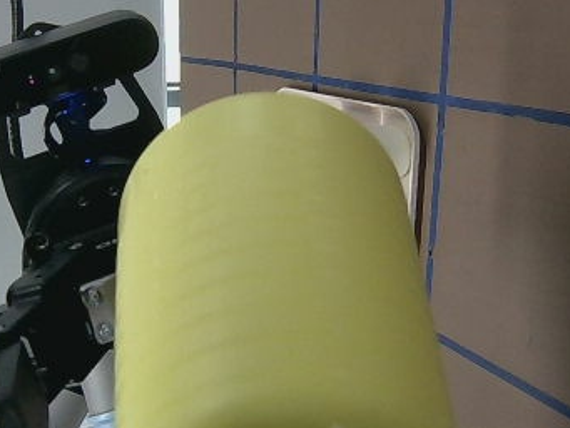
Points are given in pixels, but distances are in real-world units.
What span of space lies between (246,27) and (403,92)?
1.263ft

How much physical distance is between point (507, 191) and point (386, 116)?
18.2 centimetres

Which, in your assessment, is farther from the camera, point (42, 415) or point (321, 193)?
point (42, 415)

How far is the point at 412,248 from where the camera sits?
0.526ft

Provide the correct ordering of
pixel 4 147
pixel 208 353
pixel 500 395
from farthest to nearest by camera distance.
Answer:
pixel 500 395 → pixel 4 147 → pixel 208 353

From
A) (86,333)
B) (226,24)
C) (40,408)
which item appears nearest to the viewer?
(40,408)

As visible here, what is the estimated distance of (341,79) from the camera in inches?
36.22

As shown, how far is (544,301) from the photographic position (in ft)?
2.23

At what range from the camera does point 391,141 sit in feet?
2.65

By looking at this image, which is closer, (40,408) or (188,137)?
(188,137)

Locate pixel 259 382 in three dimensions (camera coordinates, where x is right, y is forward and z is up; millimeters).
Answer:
(-4, 121, -26)

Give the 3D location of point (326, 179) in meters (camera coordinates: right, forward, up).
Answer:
(0.008, 0.152, 0.007)

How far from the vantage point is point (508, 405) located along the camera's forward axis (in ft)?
2.39

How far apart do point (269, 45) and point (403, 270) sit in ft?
3.13

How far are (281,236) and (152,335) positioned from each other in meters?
0.03

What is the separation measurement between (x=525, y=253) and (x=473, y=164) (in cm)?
9.7

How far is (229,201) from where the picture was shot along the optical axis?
148 millimetres

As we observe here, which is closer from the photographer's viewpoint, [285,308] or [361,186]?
[285,308]

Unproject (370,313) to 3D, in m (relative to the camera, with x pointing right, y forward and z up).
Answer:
(0.014, 0.133, -0.017)

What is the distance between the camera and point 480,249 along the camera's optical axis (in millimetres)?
741

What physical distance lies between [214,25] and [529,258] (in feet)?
2.33

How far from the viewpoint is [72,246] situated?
11.07 inches

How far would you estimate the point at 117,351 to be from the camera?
149 millimetres
